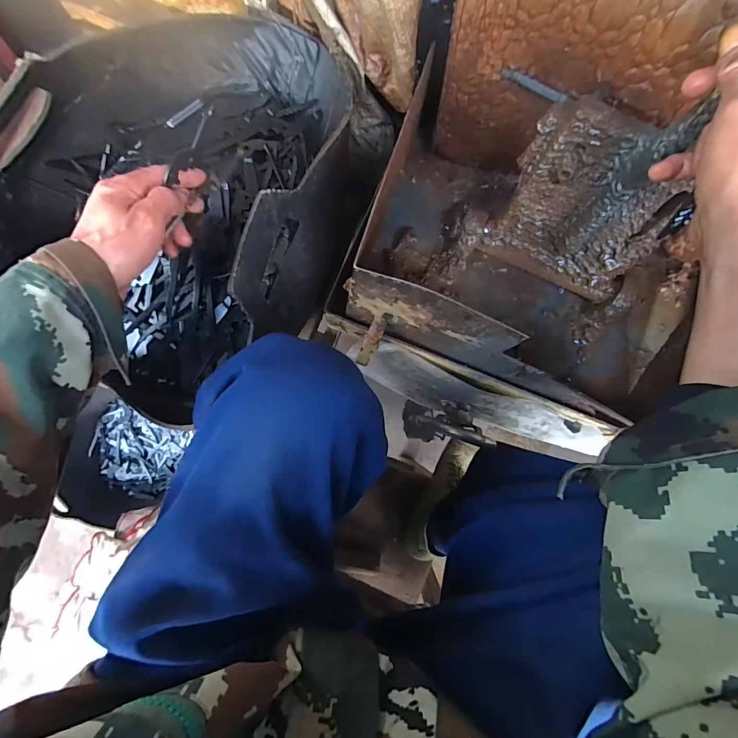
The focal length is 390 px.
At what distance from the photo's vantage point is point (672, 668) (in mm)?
180

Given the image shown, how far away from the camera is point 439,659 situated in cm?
31.7

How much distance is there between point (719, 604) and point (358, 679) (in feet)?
0.726

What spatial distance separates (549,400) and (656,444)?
229 mm

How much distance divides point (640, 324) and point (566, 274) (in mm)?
153

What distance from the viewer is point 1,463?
9.83 inches

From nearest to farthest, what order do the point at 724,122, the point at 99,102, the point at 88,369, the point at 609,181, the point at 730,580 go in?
the point at 730,580, the point at 724,122, the point at 88,369, the point at 609,181, the point at 99,102

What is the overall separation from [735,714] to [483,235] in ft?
1.425

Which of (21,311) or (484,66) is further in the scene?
(484,66)

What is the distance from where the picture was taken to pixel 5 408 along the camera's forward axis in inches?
9.80

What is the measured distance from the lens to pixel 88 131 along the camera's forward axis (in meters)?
0.433

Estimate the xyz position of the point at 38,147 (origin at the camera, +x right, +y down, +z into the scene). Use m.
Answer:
(-0.347, -0.233, 0.406)

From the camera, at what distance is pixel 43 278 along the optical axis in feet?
0.860

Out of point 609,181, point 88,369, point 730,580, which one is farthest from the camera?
point 609,181

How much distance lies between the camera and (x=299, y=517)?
266mm

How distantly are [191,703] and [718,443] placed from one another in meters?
0.290

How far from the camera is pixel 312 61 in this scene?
1.462 ft

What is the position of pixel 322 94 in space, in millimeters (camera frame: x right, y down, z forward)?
(-56, -331, 466)

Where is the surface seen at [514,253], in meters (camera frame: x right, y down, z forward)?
(0.180, -0.143, 0.479)

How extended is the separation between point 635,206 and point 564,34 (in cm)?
16.6

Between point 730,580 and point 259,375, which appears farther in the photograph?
point 259,375

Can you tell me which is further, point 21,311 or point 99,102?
point 99,102

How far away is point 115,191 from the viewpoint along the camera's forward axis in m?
0.303
